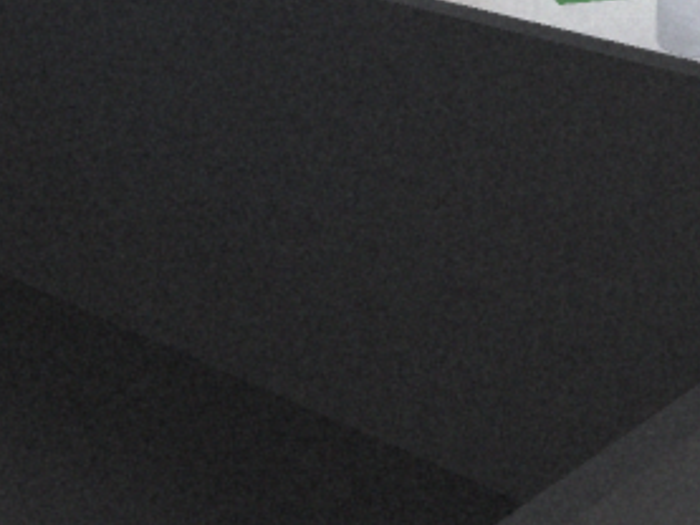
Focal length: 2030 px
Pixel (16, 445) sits 51.3 centimetres from the camera.
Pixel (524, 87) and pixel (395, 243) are 6.2 centimetres apart.
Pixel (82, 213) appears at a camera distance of 56.2 centimetres.
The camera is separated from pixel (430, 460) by 49.9 centimetres.
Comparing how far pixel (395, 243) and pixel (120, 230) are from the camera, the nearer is pixel (395, 243).
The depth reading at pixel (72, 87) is 54.3 centimetres.
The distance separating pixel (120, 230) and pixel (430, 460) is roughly 11.3 centimetres.
